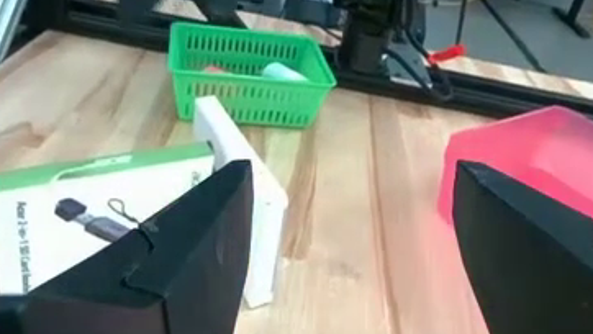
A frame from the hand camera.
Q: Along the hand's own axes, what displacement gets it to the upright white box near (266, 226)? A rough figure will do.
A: Left 1 inch, down 5 inches, forward 6 inches
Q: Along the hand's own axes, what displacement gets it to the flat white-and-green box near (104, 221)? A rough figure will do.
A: Left 5 inches, down 4 inches, forward 6 inches
